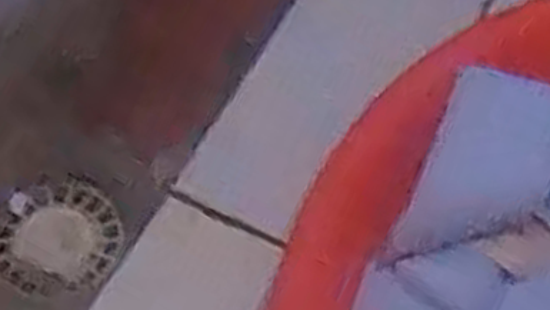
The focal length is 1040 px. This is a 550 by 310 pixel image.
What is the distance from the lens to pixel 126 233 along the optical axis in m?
0.737

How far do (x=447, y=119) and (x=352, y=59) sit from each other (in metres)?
0.232

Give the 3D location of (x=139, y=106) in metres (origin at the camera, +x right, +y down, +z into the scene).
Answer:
(-0.105, -0.037, 0.801)

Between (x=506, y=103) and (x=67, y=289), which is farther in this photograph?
(x=67, y=289)

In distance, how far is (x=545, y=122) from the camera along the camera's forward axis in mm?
562

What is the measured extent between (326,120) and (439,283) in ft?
0.767

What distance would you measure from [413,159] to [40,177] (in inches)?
12.72

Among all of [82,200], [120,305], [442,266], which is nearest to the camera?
[442,266]

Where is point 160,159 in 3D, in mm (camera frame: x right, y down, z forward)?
(-84, 3, 763)

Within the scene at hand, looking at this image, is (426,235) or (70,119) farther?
(70,119)

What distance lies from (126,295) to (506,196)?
10.20 inches

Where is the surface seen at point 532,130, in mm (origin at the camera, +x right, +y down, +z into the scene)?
(139, -13, 560)

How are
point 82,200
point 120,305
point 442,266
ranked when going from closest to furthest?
point 442,266 < point 120,305 < point 82,200

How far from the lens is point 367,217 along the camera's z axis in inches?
20.42

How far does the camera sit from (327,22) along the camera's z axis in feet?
2.529

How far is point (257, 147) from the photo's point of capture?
2.373 feet

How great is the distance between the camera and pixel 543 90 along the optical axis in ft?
1.842

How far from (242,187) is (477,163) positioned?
210 millimetres

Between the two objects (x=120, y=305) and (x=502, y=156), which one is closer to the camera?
(x=502, y=156)

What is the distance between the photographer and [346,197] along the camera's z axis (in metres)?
0.516

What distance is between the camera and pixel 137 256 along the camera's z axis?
68.6 cm

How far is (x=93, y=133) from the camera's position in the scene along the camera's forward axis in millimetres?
762

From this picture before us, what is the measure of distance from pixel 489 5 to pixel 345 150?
1.083 ft
